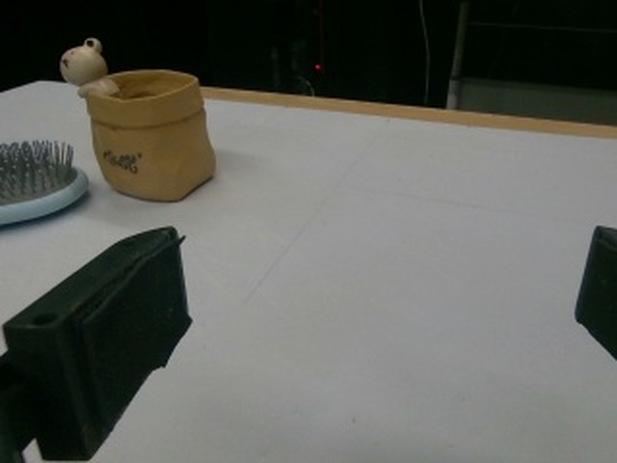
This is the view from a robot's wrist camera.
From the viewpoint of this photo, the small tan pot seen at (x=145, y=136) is 0.286 m away.
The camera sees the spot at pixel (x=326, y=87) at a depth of 2.039 m.
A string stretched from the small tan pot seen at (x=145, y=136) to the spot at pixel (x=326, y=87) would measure 1.876 m.
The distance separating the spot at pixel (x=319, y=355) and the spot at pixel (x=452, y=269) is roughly 0.093 m.
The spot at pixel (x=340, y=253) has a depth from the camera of 0.251 m.
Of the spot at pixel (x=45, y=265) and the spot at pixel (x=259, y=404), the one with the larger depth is the spot at pixel (x=45, y=265).
